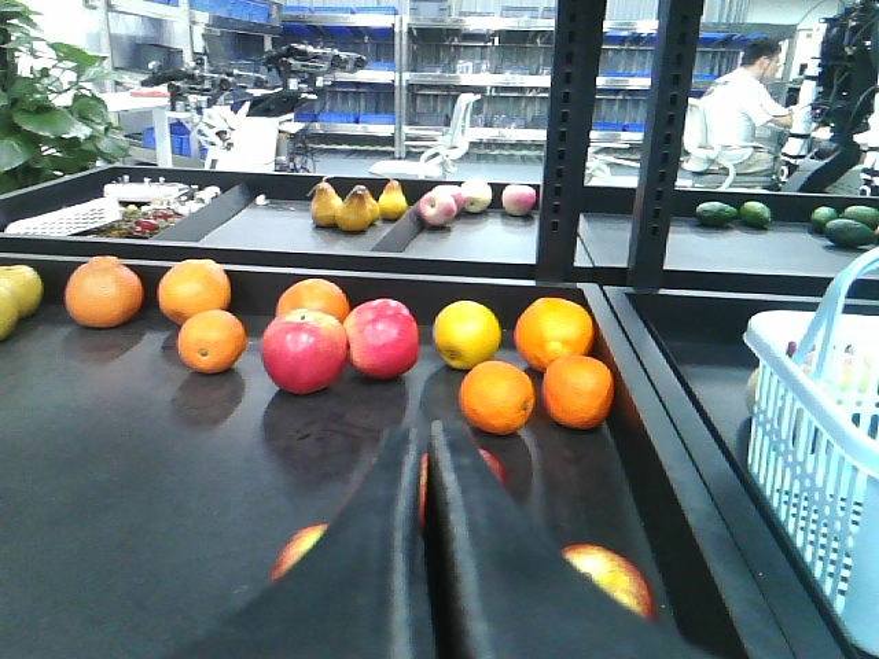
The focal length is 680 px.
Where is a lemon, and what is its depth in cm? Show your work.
Position in the image: (464, 326)
Edges: (436, 348), (496, 318)
Apparent size = sqrt((496 - 436)^2 + (348 - 318)^2) = 67 px
Physical size: about 8.1 cm
Depth = focal length * physical size / apparent size = 680 * 8.1 / 67 = 82.2 cm
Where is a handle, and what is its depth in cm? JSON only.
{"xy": [828, 312], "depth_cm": 47.0}
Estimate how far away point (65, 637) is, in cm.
43.5
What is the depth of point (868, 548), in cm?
42.2
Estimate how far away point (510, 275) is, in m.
1.049
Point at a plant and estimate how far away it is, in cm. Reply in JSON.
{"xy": [56, 126], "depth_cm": 222.6}
